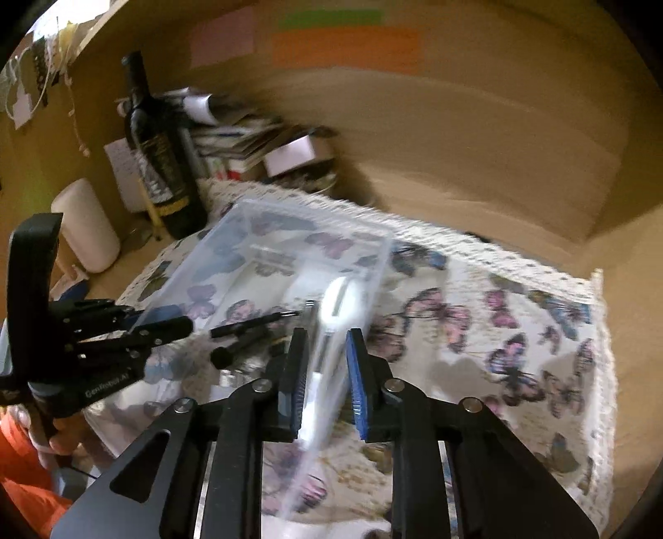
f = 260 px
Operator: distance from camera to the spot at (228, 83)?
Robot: 31 cm.
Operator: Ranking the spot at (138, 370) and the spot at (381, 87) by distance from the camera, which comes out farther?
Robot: The spot at (381, 87).
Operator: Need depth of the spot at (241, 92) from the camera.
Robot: 32 cm.
